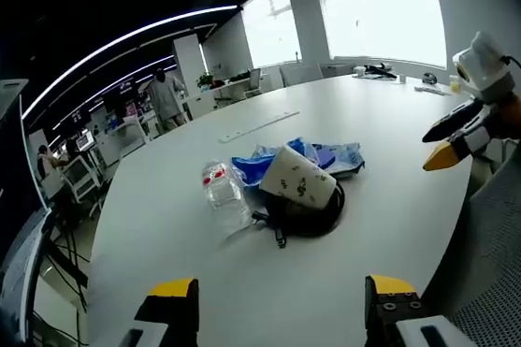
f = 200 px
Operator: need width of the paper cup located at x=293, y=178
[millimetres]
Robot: Roughly 51 mm
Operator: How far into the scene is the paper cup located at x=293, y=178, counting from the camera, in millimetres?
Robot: Roughly 225 mm
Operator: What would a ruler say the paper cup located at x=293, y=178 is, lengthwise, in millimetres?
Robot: Roughly 81 mm
